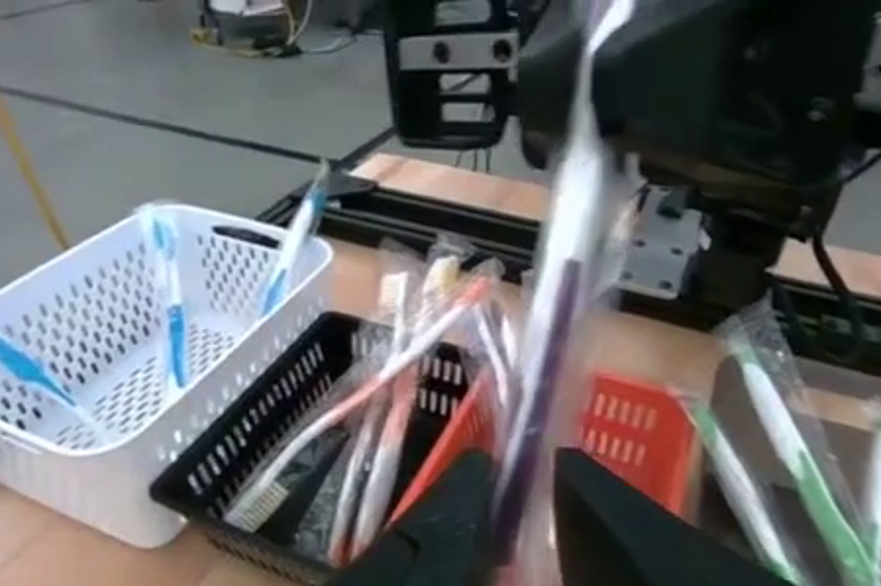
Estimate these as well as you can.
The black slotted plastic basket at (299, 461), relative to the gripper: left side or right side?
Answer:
Left
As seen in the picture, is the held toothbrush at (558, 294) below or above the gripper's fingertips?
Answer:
Above
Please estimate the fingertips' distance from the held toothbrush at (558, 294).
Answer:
Roughly 3.1 cm
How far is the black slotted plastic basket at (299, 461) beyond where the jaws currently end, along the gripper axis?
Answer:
Roughly 18.9 cm
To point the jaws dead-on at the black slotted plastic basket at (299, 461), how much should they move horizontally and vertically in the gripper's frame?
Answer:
Left by 9.3 cm, then down by 10.4 cm
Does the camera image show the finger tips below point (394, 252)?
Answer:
Yes
